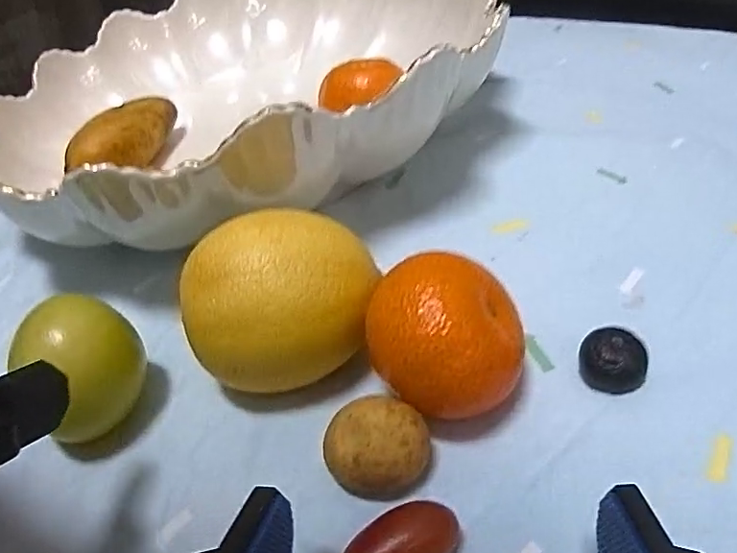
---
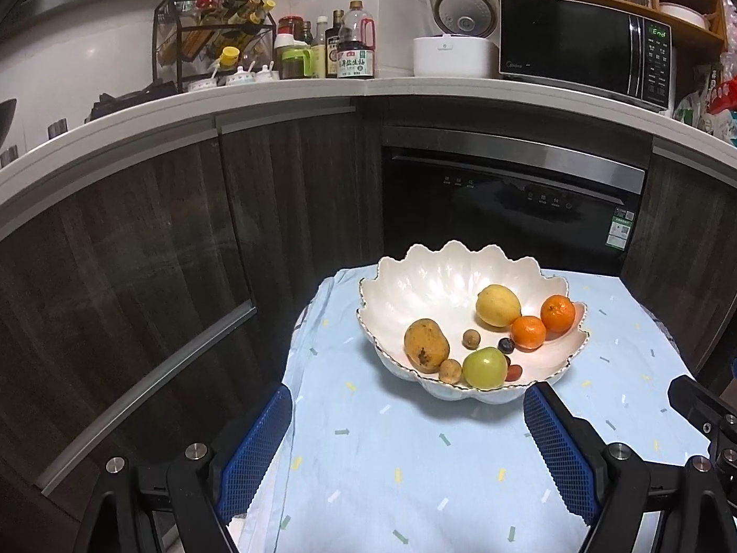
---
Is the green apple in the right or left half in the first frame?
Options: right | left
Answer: left
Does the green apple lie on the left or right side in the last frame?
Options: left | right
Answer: right
